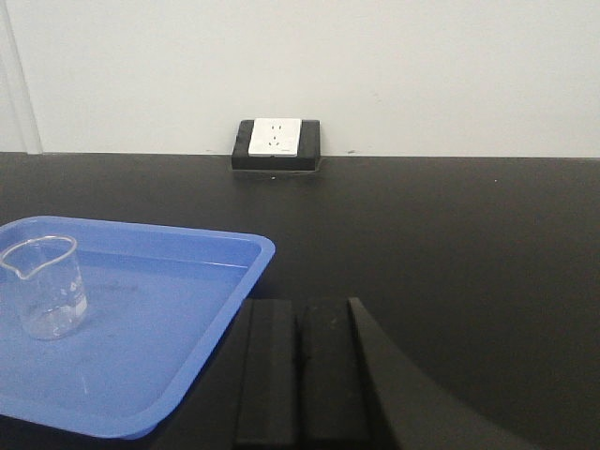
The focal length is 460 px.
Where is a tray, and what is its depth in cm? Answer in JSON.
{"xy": [167, 286], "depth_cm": 46.4}
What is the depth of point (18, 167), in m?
0.858
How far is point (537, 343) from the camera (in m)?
0.373
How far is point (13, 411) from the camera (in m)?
0.286
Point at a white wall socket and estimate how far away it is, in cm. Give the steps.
Location: (276, 136)
Edges: (251, 137), (299, 137)
Size in pixels = 299 - 251 = 48 px
Real size ≈ 8.5 cm
Distance from the camera = focal length * real size / size in pixels = 460 * 8.5 / 48 = 81.5 cm
